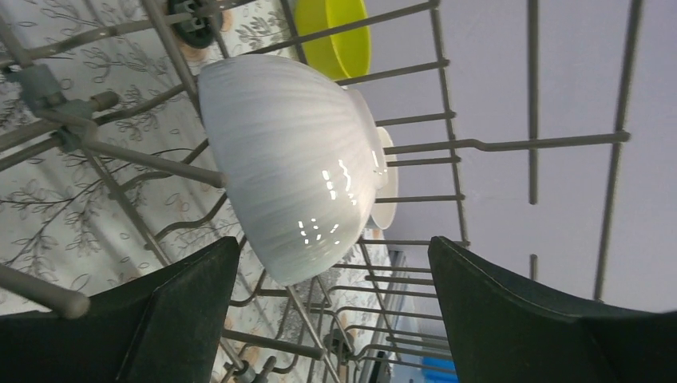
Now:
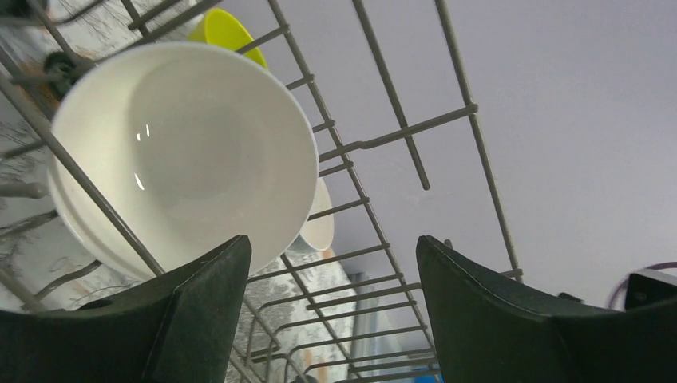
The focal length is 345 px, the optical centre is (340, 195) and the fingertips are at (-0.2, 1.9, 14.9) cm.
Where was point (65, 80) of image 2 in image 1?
[192, 20]
